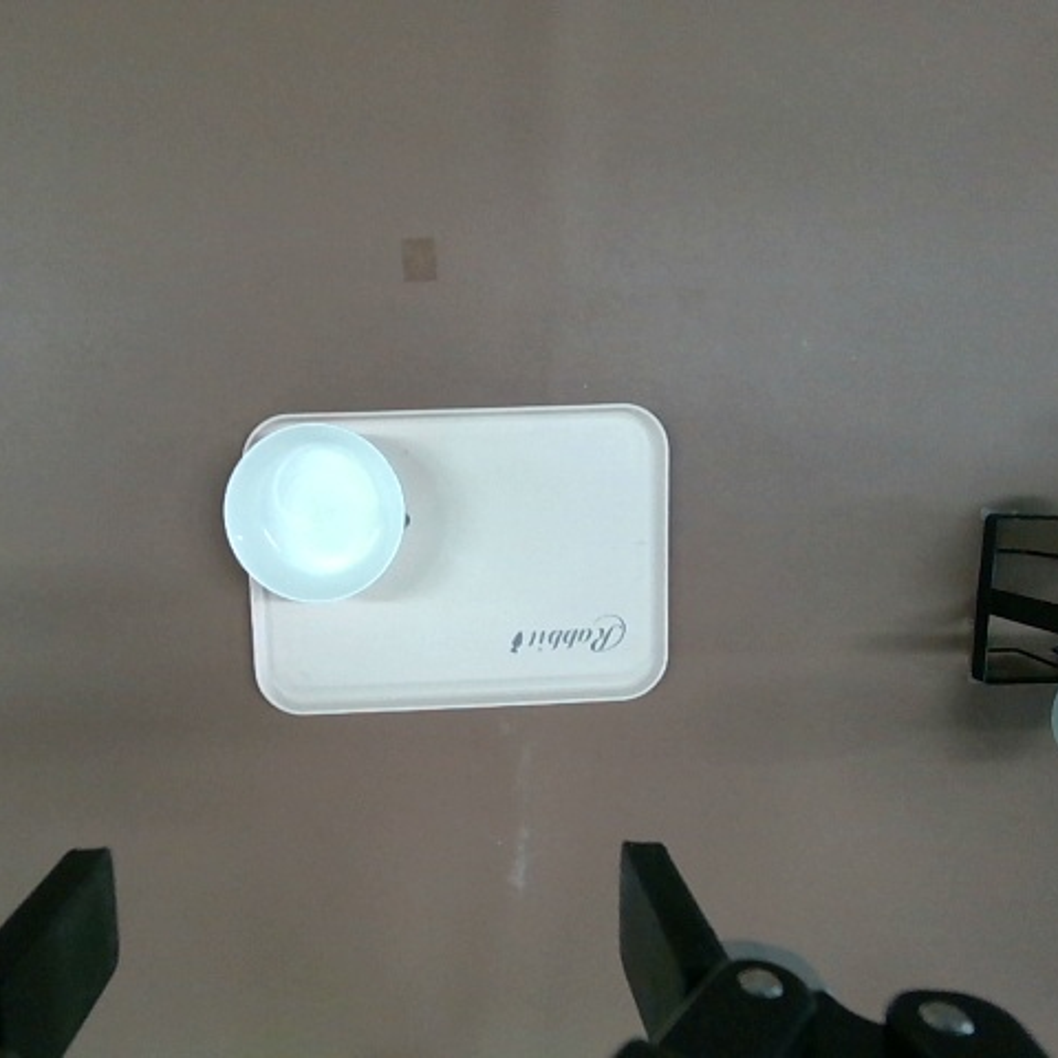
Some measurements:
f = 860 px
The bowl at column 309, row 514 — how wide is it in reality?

The real width of the bowl at column 309, row 514 is roughly 120 mm.

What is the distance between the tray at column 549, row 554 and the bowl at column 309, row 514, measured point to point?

The Euclidean distance from the tray at column 549, row 554 to the bowl at column 309, row 514 measures 177 mm.

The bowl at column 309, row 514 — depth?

From where the picture was taken, the bowl at column 309, row 514 is about 603 mm away.

